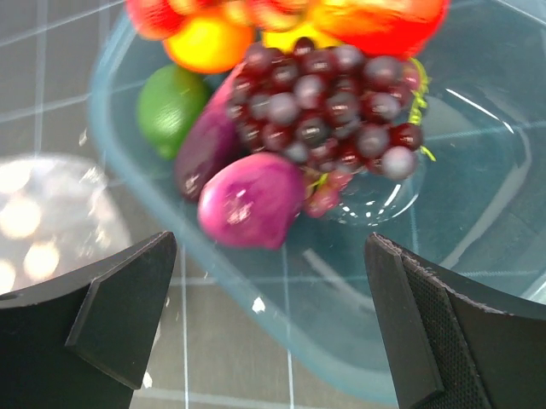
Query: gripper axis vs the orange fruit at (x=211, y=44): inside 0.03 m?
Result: no
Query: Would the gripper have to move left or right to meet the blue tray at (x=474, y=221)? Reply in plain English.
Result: Right, judging by the image.
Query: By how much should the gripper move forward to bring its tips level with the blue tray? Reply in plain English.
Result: 0.068 m.
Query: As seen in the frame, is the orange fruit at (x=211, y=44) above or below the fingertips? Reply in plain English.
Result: The orange fruit at (x=211, y=44) appears above the fingertips in the frame.
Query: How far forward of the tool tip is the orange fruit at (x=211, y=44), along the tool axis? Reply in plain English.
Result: About 0.178 m, forward only.
